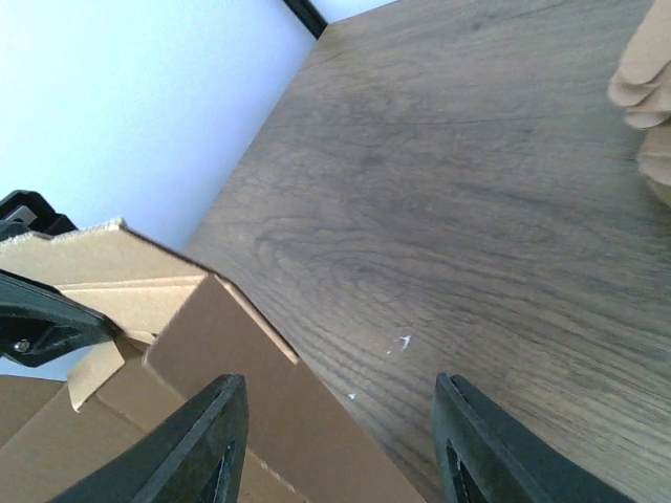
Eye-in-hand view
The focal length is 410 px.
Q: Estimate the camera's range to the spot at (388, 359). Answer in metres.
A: 0.327 m.
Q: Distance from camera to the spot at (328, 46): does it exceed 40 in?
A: No.
